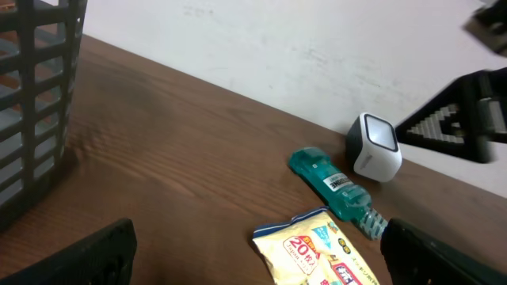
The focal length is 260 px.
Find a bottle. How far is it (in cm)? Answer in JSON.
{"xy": [345, 197], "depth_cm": 37.8}
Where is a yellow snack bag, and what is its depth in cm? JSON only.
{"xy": [312, 256], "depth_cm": 25.7}
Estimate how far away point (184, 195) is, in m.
0.311
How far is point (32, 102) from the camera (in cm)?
16.5
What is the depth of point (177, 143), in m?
0.384
